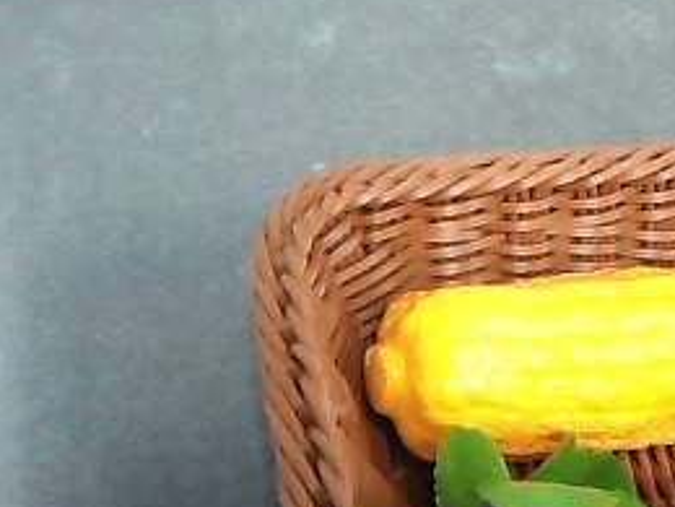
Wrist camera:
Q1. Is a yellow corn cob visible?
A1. yes

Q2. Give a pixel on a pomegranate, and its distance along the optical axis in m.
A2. no pomegranate in this image

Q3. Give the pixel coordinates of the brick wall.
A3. no brick wall in this image

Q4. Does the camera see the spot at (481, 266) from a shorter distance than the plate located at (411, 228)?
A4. no plate in view

